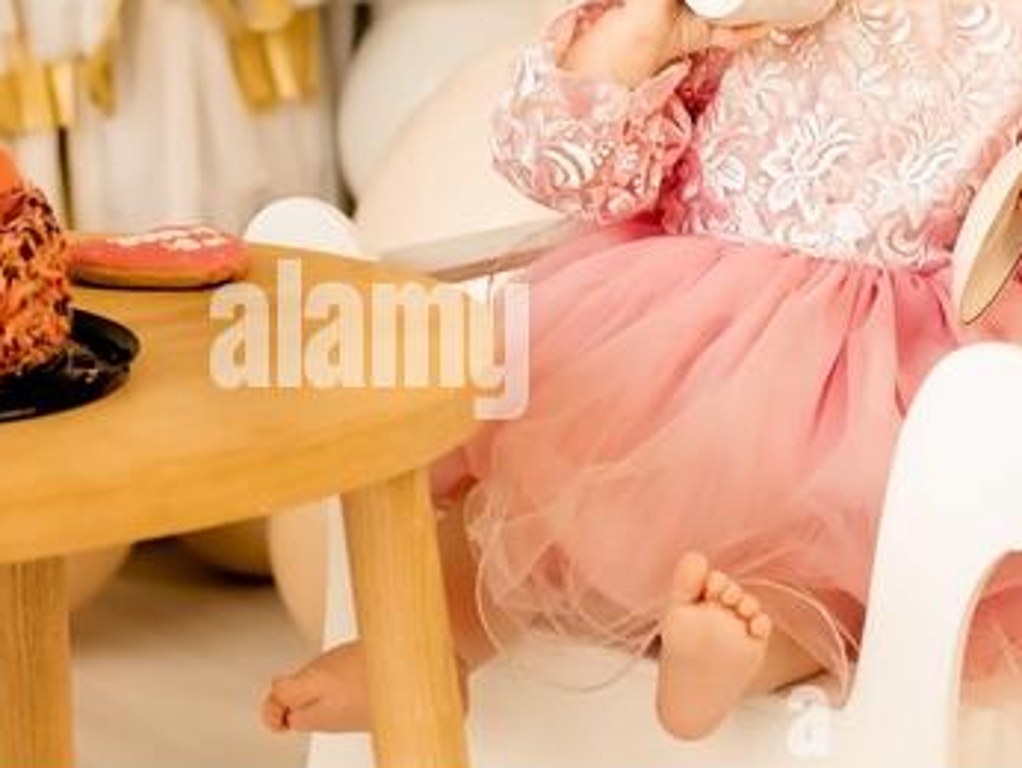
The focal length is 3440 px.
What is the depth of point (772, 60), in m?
2.459
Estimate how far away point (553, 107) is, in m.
2.420
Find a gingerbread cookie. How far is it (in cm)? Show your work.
Pixel: (160, 258)
Edge pixels: (72, 264), (246, 255)
Size in pixels = sqrt((246 - 72)^2 + (264 - 255)^2) = 174 px
True size ≈ 11.8 cm
Depth = focal length * true size / size in pixels = 3440 * 11.8 / 174 = 233.3 cm
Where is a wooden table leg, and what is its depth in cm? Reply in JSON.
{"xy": [406, 636], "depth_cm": 207.9}
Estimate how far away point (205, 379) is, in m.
2.041
